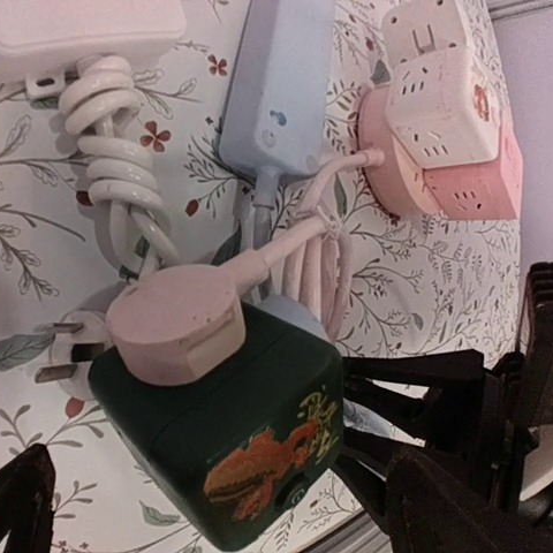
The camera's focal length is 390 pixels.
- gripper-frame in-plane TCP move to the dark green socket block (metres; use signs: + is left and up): -0.003, 0.015
